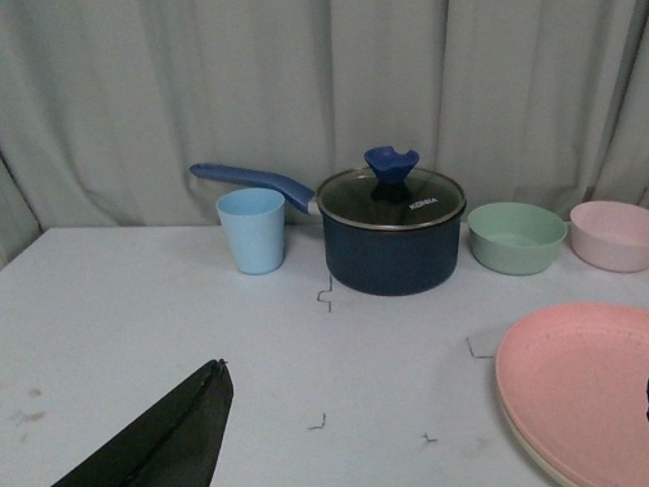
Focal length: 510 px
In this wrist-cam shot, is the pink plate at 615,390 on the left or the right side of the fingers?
Going by the photo, right.
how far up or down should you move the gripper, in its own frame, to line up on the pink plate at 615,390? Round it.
Shift 25 centimeters down.
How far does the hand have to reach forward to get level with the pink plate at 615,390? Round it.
Around 24 centimeters to go.
